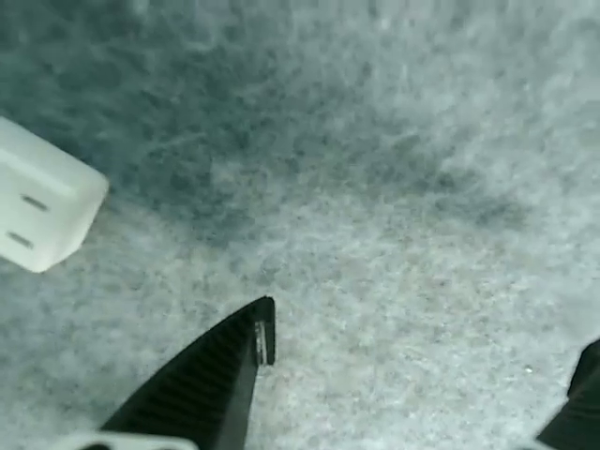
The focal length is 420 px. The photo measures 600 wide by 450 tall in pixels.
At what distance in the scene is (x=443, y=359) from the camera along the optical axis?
0.500 ft

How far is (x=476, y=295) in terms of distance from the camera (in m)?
0.14

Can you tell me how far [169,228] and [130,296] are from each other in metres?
0.03

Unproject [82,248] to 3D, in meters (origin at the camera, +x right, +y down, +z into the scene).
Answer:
(-0.073, 0.008, 0.136)

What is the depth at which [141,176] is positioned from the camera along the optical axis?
0.413 feet

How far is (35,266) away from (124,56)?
6.3 cm

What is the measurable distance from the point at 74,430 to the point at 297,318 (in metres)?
0.10

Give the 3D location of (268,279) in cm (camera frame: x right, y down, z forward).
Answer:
(-1.4, 1.8, 14.0)

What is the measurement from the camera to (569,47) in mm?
110

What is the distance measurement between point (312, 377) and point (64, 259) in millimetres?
94

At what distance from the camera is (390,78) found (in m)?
0.11

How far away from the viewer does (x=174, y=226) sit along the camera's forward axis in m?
0.13

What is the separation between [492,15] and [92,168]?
117mm

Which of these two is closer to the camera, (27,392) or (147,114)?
(147,114)

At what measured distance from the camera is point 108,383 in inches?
6.24

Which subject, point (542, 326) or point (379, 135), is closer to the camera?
point (379, 135)

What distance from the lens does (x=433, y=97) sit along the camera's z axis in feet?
0.38

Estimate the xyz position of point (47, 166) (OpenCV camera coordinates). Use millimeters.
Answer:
(-70, -16, 113)

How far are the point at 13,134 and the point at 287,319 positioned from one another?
98mm

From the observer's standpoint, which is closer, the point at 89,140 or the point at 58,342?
the point at 89,140

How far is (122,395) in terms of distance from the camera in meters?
0.16
